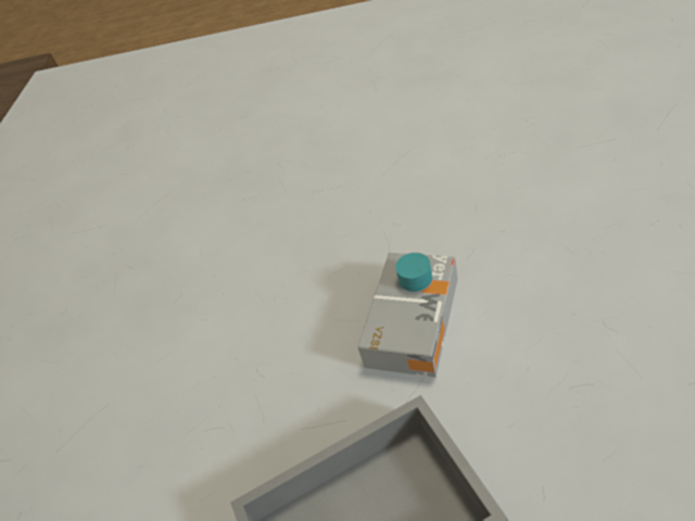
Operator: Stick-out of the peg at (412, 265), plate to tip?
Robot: Approx. 10 mm.
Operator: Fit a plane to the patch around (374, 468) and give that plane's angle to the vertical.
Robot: Approx. 90°.
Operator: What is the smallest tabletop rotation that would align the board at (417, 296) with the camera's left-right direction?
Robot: Approx. 74°.
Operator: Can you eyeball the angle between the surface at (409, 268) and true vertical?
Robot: Approx. 90°.
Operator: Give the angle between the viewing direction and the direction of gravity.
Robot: Approx. 45°.
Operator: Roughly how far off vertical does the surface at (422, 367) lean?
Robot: Approx. 0°.
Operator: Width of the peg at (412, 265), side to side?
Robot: Approx. 17 mm.
